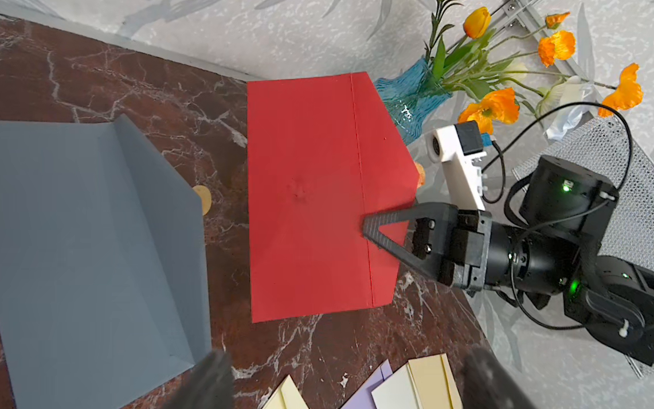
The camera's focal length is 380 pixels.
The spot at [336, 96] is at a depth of 0.36 m.
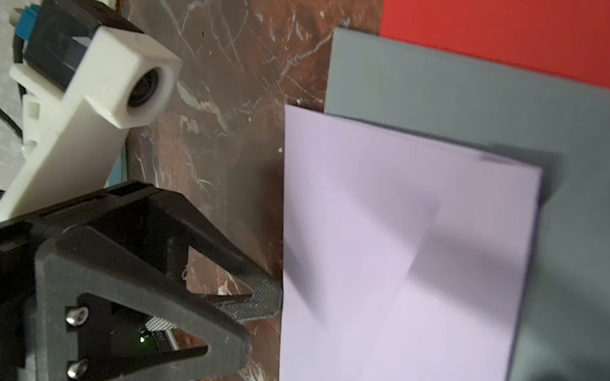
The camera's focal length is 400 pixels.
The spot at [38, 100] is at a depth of 0.17 m.
